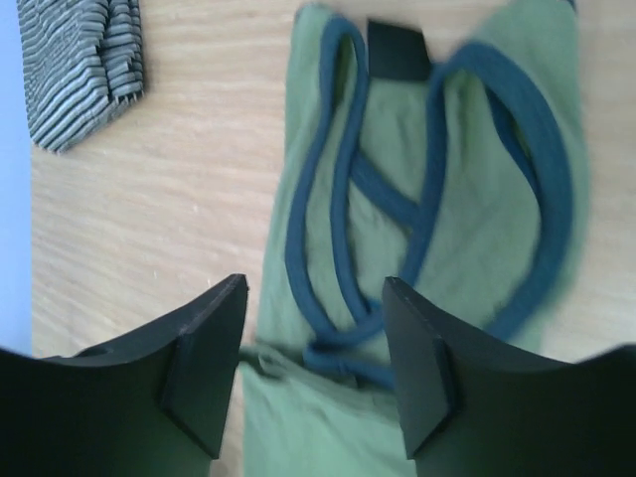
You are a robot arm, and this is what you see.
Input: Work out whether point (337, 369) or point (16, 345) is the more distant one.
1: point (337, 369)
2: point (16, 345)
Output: 2: point (16, 345)
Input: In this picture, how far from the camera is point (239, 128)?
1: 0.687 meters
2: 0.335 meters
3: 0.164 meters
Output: 2: 0.335 meters
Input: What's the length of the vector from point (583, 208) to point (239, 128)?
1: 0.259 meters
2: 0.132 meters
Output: 1: 0.259 meters
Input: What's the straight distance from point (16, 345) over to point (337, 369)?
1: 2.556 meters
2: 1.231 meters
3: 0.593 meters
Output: 3: 0.593 meters
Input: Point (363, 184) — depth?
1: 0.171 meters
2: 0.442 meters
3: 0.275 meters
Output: 3: 0.275 meters
